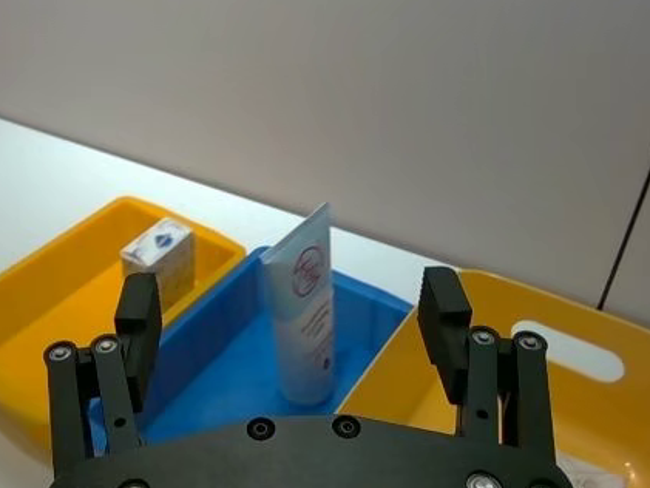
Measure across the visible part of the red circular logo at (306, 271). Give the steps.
Real size ≈ 3.7 cm
Endpoints: (301, 296), (313, 246)
Size in pixels = √((313 - 301)² + (296 - 246)²) = 51 px
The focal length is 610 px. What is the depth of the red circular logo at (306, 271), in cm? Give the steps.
Distance = focal length · real size / size in pixels = 610 · 3.7 / 51 = 44.3 cm
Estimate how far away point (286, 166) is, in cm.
72.7
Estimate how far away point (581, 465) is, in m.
0.43
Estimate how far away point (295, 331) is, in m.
0.45
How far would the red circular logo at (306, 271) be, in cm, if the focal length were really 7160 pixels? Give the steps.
Distance = focal length · real size / size in pixels = 7160 · 3.7 / 51 = 519.5 cm
